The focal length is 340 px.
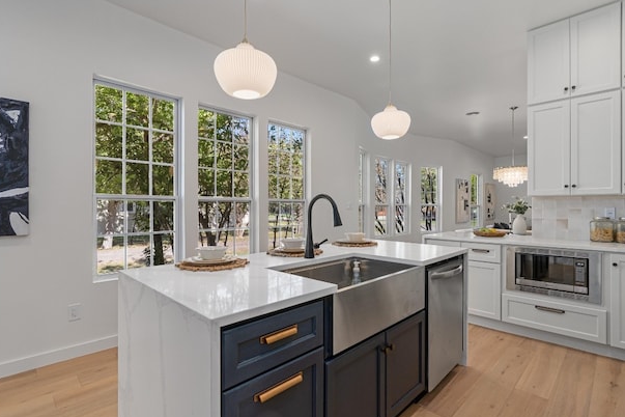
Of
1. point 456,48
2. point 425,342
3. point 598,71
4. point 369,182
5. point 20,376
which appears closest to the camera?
point 425,342

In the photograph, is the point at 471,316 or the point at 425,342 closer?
the point at 425,342

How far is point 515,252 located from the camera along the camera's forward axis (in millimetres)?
3042

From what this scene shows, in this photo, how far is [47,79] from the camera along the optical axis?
260 cm

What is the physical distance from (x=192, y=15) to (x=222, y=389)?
10.5ft

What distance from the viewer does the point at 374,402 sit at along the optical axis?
161 cm

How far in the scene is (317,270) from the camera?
204 cm

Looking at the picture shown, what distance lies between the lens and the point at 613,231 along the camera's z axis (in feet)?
9.76

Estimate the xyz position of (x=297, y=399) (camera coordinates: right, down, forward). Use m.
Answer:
(-0.05, 0.71, 1.24)

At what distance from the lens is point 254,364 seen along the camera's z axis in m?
1.08

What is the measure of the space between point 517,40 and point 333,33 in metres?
1.91

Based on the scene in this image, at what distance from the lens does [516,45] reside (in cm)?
356

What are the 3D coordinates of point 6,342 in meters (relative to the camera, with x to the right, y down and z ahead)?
(-2.17, 0.96, 2.40)

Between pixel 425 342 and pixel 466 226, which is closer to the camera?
pixel 425 342

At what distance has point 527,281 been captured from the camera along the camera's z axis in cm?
300

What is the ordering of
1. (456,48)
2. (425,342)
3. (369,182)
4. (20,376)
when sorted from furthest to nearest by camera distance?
(369,182), (456,48), (20,376), (425,342)

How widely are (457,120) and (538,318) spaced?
467 cm

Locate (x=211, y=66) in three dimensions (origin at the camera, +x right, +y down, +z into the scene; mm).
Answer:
(-1075, -1515, 3640)

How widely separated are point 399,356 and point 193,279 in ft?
3.75

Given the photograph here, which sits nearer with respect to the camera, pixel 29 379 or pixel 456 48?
pixel 29 379

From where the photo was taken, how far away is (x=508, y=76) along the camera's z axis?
4.41 metres

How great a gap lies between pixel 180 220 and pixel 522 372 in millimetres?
3207

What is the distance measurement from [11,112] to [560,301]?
4510 mm
